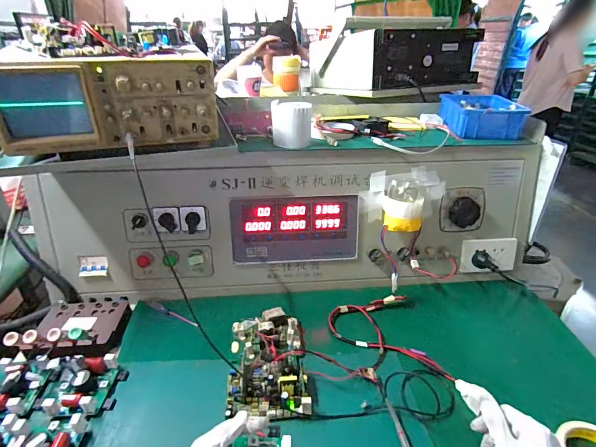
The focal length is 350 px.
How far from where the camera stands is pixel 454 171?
71.9 cm

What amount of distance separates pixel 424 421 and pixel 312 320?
29.5cm

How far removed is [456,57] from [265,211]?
2.225 ft

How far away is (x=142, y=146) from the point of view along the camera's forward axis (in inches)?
21.93

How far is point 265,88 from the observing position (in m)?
1.049

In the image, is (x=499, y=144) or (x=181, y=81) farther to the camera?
(x=499, y=144)

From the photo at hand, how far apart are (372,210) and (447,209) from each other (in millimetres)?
163

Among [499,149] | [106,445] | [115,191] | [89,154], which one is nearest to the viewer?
[106,445]

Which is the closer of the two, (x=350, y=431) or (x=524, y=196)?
(x=350, y=431)

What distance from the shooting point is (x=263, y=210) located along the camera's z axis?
689 millimetres

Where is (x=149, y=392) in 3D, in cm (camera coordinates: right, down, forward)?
(-23.0, 26.1, 53.6)

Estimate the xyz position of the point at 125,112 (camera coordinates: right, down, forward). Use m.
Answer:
(-0.257, -0.165, 0.514)

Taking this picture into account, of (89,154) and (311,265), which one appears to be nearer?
(89,154)

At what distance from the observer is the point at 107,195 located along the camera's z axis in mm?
644

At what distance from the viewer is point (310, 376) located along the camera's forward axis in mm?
554

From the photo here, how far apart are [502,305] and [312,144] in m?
0.514

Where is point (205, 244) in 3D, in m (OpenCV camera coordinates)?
(-0.186, 0.042, 0.694)

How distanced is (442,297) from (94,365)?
26.86 inches

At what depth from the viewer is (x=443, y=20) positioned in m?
1.021

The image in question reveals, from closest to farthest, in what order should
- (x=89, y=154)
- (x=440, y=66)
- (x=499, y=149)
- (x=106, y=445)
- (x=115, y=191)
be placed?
1. (x=106, y=445)
2. (x=89, y=154)
3. (x=115, y=191)
4. (x=499, y=149)
5. (x=440, y=66)

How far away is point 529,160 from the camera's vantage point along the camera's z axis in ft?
2.346

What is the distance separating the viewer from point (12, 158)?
0.523 meters

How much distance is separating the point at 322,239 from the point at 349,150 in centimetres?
18.7
